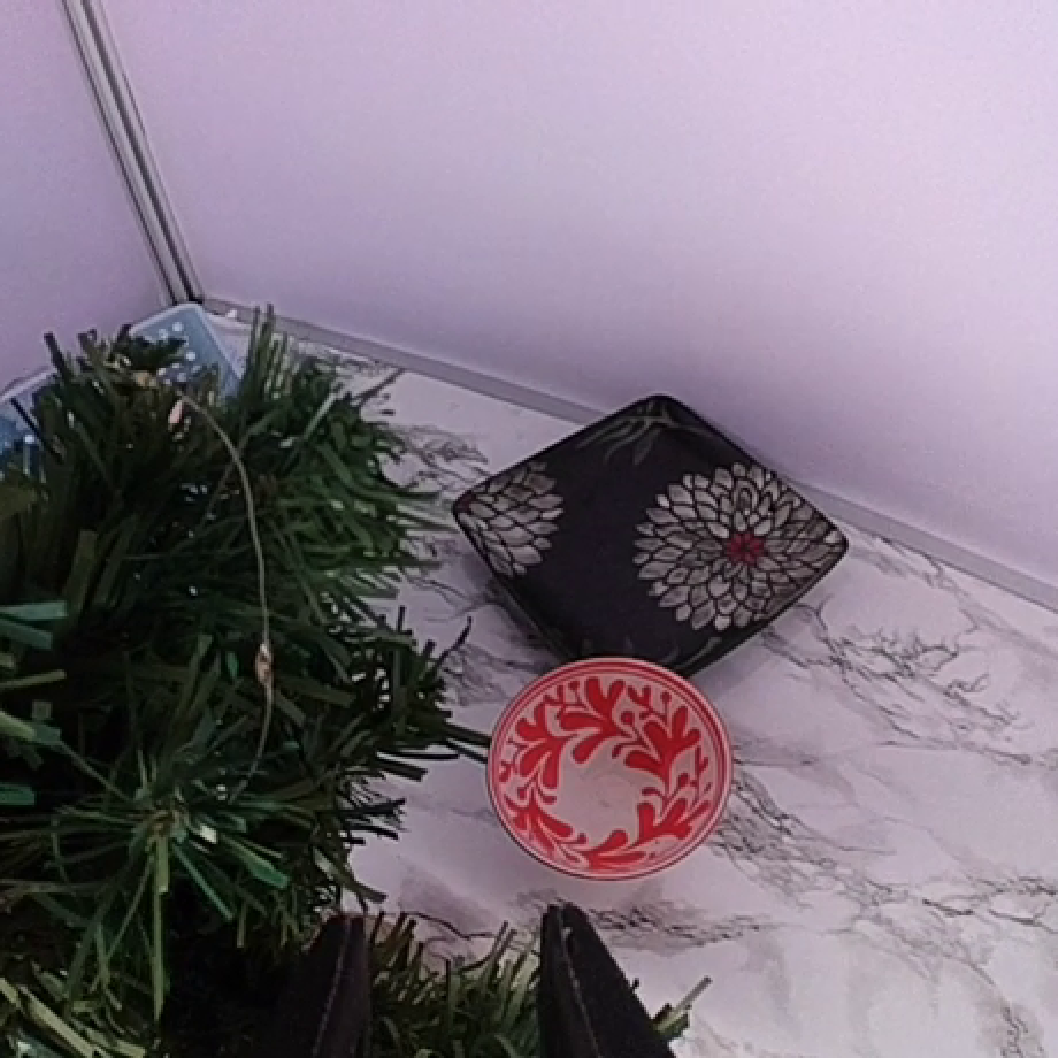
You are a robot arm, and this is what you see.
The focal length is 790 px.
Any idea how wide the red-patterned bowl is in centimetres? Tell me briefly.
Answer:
Just about 11.4 centimeters.
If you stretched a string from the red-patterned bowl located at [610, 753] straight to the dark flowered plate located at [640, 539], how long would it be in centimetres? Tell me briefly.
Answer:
Straight line: 15.5 centimeters.
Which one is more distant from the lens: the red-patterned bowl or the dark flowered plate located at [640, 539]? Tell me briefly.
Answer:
The more distant is the dark flowered plate.
